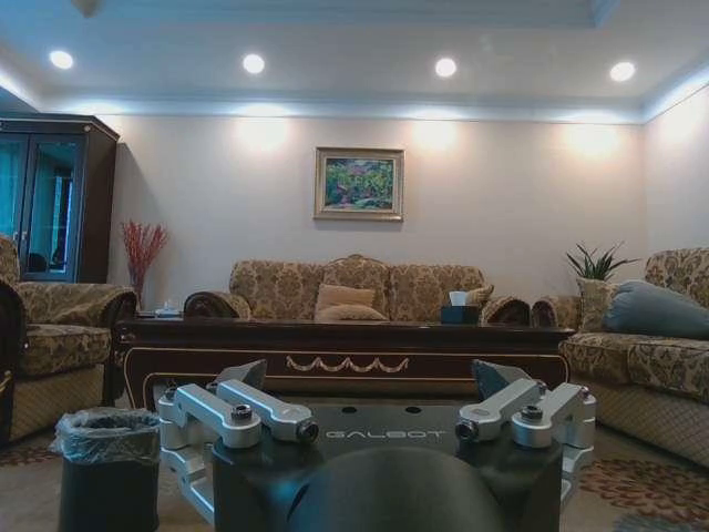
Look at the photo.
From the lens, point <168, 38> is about 326 cm away.
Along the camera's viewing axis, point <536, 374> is 164 cm out.
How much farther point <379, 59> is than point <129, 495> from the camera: 243 cm.
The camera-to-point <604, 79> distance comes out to 369 cm.
